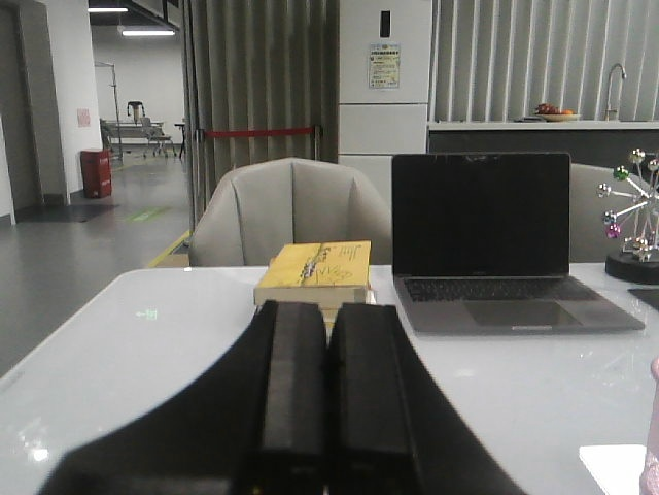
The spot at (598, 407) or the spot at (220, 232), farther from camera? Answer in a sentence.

Given the spot at (598, 407) and the spot at (220, 232), the farther one from the lens is the spot at (220, 232).

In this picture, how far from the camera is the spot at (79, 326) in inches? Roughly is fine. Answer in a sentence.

The spot at (79, 326) appears at a camera distance of 27 inches.

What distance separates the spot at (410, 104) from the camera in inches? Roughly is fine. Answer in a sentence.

The distance between the camera and the spot at (410, 104) comes out to 127 inches.

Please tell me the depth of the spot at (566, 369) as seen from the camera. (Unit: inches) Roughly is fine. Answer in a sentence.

The distance between the lens and the spot at (566, 369) is 22 inches.

